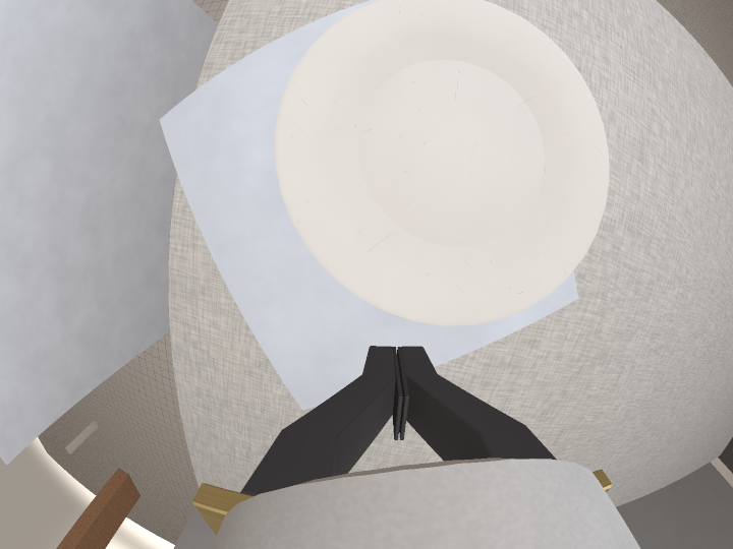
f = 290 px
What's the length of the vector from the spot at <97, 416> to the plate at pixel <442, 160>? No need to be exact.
2.76 m.
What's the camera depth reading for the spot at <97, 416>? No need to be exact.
1.41 m.
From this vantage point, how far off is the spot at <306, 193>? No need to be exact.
0.17 m.
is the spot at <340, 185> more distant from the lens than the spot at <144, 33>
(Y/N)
N.
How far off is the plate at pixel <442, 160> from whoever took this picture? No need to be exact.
0.17 m.
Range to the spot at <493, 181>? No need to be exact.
0.18 m.
